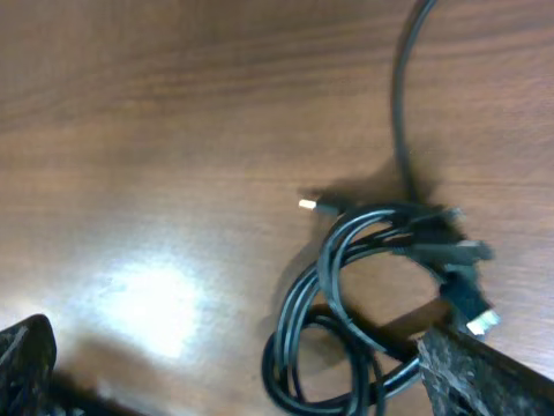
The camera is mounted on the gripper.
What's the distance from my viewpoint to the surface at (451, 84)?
About 22.8 cm.

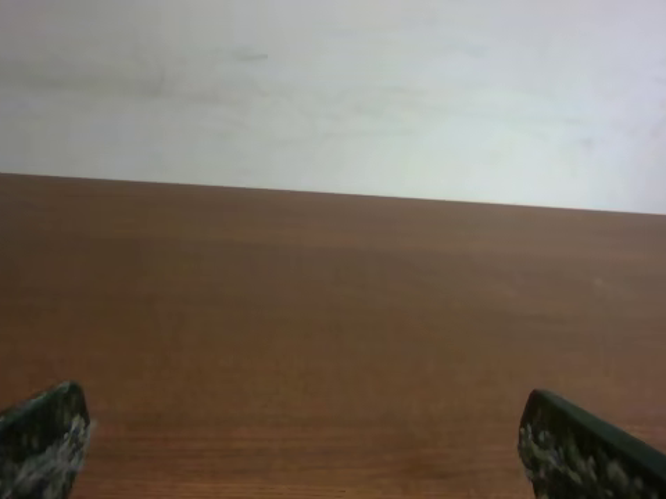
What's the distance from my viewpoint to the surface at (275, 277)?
About 44.0 cm.

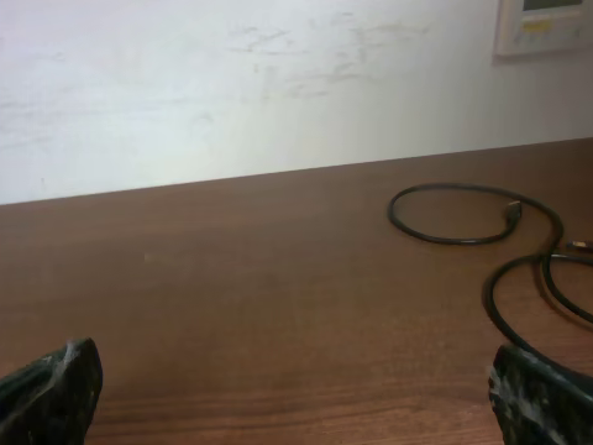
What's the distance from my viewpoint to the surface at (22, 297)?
About 41.5 cm.

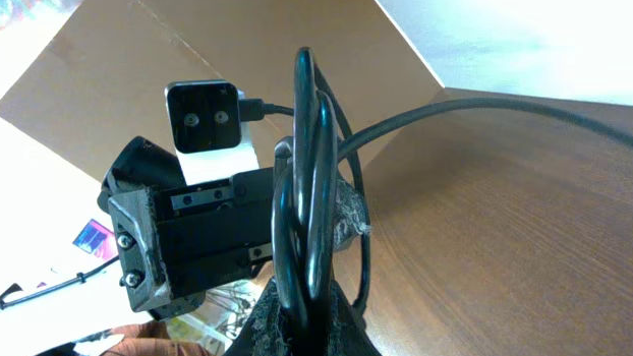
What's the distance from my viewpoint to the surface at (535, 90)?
About 63.9 cm.

